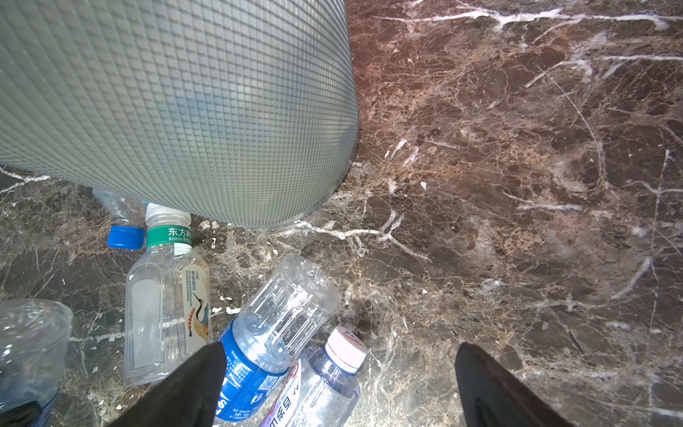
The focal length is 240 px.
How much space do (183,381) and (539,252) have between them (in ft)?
0.848

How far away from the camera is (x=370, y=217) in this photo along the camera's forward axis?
246mm

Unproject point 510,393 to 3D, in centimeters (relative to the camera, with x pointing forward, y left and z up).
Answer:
(6.3, -4.6, -4.3)

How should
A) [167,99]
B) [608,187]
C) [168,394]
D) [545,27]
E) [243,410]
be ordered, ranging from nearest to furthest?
[168,394] → [167,99] → [243,410] → [608,187] → [545,27]

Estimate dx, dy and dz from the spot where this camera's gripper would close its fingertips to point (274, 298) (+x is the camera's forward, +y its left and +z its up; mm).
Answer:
(92, 49, -6)

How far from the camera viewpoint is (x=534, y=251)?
0.680ft

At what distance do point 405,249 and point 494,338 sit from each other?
0.099 metres

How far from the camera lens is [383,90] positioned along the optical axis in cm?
27.4

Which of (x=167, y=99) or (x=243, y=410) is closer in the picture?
(x=167, y=99)

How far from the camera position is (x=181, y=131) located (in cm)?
11.3

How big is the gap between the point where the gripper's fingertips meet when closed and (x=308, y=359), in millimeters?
109

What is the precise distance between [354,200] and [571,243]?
191mm

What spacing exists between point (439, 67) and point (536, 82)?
0.094 m

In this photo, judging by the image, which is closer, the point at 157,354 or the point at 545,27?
the point at 157,354

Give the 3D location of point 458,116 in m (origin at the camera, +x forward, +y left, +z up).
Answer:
(0.247, -0.124, 0.101)

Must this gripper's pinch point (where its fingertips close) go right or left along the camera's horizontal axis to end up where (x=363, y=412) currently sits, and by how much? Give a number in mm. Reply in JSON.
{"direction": "right", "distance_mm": 23}

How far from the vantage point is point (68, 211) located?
0.350 m

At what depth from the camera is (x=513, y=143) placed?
0.754 feet

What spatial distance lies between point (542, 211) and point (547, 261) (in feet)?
0.136

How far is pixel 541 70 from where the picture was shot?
9.37 inches

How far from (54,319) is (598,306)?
1.940 ft

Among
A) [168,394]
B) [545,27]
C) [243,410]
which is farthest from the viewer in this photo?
[545,27]

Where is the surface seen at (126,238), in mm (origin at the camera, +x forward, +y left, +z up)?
(262, 232, -18)

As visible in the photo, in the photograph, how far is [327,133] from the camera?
191 millimetres

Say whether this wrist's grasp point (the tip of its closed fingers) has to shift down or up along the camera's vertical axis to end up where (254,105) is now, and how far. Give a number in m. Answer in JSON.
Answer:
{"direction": "up", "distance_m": 0.107}

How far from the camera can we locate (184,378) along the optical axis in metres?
0.074

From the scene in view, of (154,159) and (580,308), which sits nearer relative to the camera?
(154,159)
